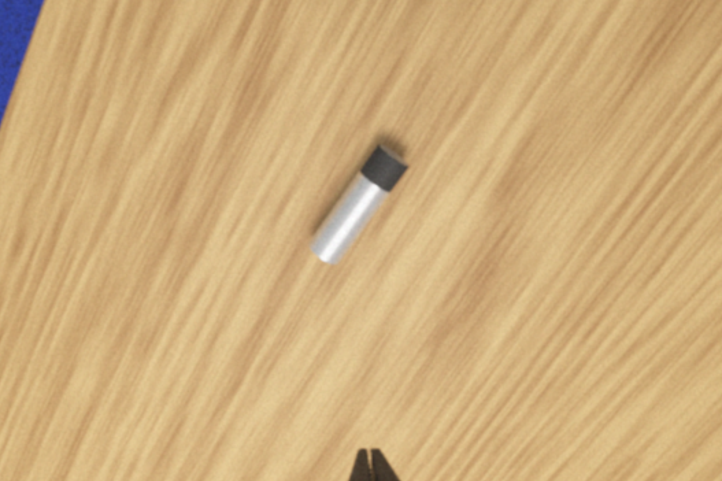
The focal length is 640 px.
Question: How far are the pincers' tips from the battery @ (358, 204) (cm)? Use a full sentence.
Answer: The battery @ (358, 204) is located 20.9 cm from the end effector's fingertips.

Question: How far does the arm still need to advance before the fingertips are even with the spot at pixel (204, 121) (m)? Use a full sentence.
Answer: The forward offset of the spot at pixel (204, 121) from the gripper's fingertips along the tool axis is 0.230 m.

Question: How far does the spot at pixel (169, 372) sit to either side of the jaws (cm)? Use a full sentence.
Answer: In the left-right direction, the spot at pixel (169, 372) is displaced from the claw by 10.9 cm left.

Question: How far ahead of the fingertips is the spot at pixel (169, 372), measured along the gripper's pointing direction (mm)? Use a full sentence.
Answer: In the pointing direction, the distance still to close between the jaws and the spot at pixel (169, 372) is 247 mm.

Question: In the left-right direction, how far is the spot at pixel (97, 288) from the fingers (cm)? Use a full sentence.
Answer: Laterally, the spot at pixel (97, 288) lies away from the gripper tips by 14.9 cm left.

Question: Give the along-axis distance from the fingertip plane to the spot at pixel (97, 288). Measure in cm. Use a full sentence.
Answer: To be level with the spot at pixel (97, 288), the gripper must still advance 24.4 cm.

